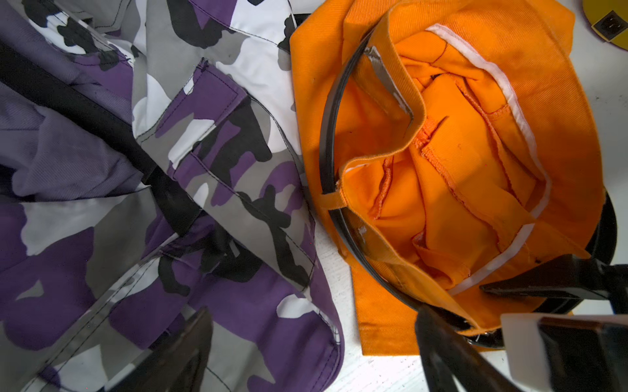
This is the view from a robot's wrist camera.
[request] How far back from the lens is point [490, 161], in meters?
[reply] ~0.222 m.
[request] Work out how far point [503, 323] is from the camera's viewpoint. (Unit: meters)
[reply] ~0.120 m.
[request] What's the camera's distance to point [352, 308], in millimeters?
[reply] ~227 mm.
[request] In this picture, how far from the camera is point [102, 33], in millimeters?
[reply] ~249 mm.
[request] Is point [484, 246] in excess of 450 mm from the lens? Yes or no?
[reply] No.
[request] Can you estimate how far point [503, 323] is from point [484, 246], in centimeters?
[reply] ~11.6 cm.
